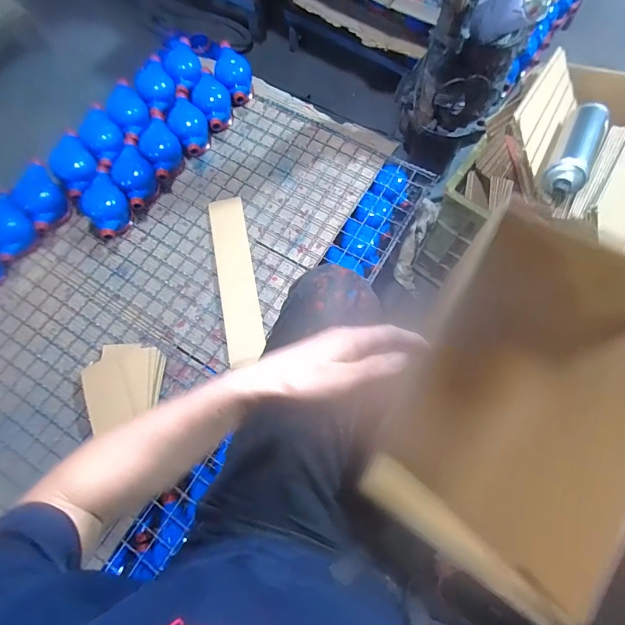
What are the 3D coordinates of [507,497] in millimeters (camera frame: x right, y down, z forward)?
(366, 347, 725)

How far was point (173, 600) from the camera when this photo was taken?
0.782 feet

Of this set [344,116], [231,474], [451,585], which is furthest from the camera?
[344,116]

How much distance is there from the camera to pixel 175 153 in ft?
2.671

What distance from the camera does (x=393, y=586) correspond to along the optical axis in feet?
1.455

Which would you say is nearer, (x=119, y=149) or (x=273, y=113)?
(x=119, y=149)

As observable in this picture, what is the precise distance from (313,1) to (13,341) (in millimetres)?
1072

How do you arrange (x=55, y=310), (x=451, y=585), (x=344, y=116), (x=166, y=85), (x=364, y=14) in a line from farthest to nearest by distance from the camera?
(x=344, y=116) → (x=364, y=14) → (x=166, y=85) → (x=55, y=310) → (x=451, y=585)

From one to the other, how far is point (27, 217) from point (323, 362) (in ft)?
2.493

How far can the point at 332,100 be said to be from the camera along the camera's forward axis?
119.7cm

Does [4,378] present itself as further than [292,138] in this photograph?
No

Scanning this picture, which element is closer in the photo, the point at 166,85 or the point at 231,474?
the point at 231,474

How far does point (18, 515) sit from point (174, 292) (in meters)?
0.531

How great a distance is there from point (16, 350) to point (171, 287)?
1.034 ft

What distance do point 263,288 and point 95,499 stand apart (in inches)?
19.67

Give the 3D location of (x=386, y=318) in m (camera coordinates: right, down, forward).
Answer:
(0.195, 0.016, 1.014)

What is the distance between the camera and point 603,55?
4.089ft

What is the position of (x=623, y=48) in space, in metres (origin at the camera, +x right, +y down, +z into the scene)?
(1.002, -0.852, 1.246)

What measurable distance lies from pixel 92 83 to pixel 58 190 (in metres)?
0.699

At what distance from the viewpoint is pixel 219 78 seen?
0.843 m

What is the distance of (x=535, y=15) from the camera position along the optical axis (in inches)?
24.21

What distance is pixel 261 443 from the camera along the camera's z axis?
1.521ft

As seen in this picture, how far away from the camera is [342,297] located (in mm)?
456
